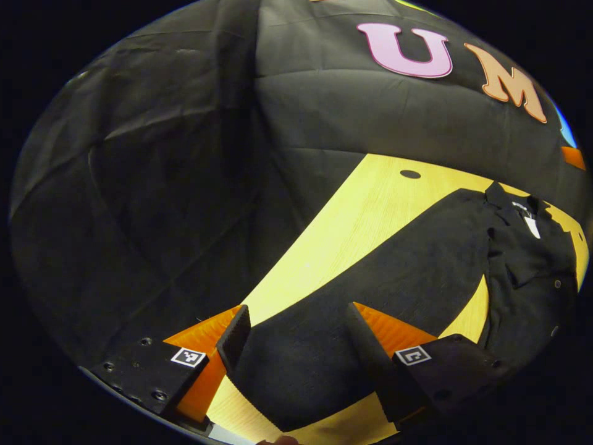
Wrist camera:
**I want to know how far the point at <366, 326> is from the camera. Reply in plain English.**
About 0.100 m.

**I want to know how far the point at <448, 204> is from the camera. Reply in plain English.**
About 0.275 m.

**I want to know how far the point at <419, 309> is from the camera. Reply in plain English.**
About 0.147 m.

